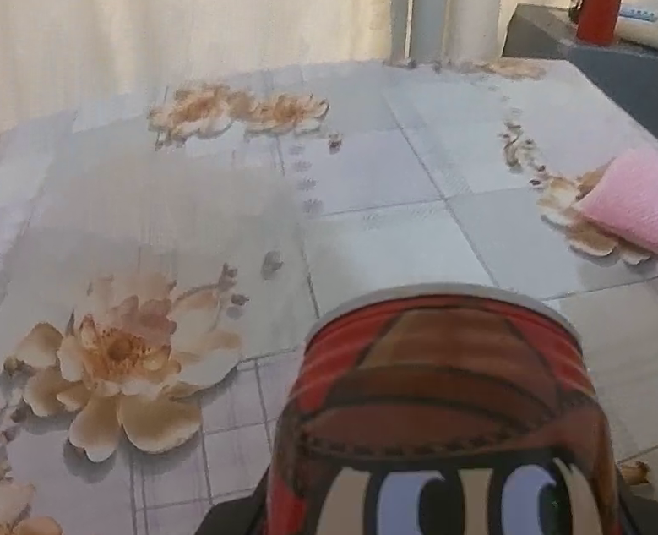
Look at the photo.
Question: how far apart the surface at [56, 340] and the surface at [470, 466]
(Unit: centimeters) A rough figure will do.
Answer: About 25 cm.

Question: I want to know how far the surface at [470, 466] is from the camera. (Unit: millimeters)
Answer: Looks like 63 mm.

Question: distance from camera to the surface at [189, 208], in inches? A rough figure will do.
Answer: 13 in, roughly.

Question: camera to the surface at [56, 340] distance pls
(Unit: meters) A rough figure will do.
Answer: Roughly 0.25 m from the viewpoint.

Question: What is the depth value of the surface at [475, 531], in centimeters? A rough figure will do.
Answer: 6 cm, roughly.

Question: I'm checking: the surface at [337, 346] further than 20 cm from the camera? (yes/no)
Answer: No.

